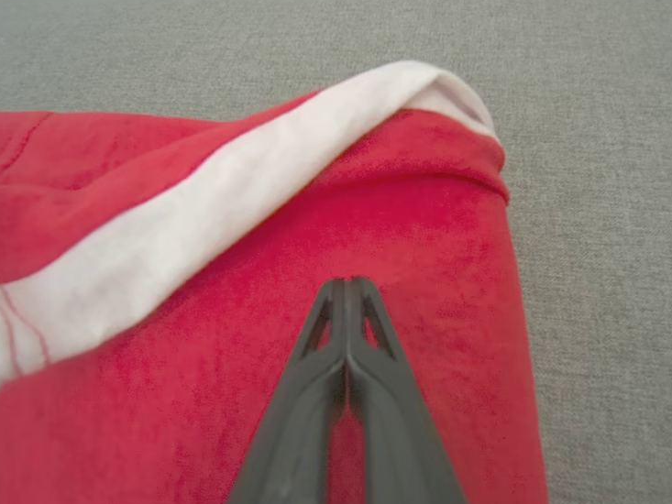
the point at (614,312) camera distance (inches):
5.5
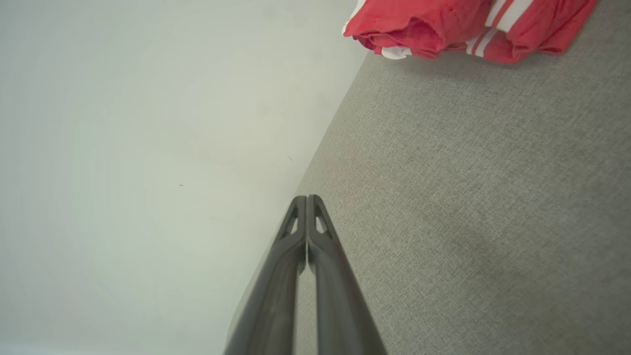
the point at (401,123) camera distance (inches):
10.3
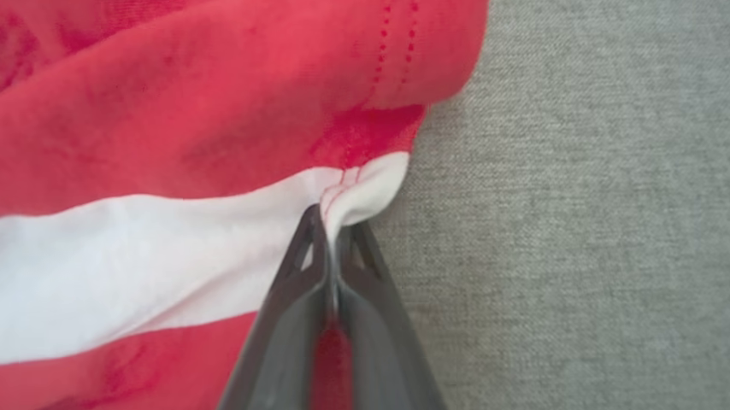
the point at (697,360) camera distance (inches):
3.5
